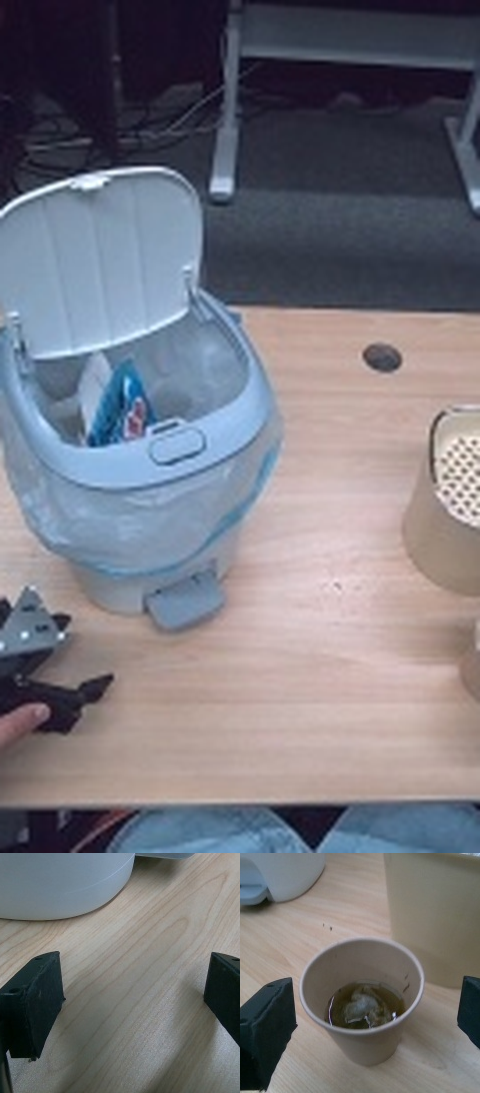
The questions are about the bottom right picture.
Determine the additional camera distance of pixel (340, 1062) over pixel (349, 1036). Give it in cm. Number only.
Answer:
6.7
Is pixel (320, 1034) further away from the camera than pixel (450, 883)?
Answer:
yes
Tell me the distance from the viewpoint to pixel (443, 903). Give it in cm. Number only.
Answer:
15.8
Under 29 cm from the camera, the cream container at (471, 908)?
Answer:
yes
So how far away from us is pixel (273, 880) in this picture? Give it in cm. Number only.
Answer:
32.0
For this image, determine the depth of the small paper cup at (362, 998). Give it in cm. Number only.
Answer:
16.9
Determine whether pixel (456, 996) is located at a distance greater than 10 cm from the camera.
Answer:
yes
